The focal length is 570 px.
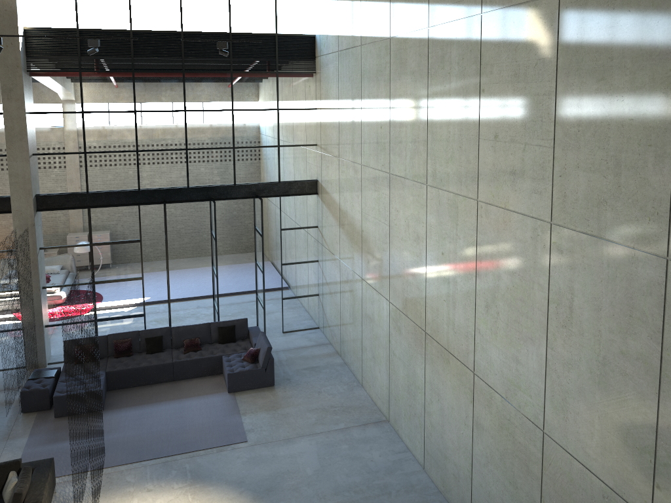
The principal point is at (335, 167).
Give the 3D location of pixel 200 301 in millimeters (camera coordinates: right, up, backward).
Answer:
(-3926, -3910, -16764)

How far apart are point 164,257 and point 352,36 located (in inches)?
519

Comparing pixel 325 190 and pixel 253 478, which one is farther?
pixel 325 190

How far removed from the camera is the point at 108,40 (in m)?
12.5

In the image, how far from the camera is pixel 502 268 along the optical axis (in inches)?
266

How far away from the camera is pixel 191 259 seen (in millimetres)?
21179

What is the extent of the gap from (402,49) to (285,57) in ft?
17.0

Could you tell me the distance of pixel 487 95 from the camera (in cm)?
689

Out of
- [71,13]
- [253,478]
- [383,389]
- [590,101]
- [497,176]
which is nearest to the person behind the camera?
[590,101]

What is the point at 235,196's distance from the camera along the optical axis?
13.7 meters

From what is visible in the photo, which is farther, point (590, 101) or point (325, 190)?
point (325, 190)

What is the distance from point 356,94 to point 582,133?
628cm

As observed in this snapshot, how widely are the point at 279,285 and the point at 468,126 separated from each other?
11865mm

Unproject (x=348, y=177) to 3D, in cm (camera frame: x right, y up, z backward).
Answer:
(27, -20, -1200)

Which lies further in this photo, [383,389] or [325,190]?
[325,190]

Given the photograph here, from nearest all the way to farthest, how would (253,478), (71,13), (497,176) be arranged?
(497,176), (253,478), (71,13)

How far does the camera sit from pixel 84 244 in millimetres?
12789

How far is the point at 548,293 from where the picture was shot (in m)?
5.99

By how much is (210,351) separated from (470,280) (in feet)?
23.4

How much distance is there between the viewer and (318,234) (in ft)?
47.2

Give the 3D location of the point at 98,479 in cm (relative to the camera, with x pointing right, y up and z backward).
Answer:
(-347, -457, -842)

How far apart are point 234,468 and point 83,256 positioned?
6.12 meters

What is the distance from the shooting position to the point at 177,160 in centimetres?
1322
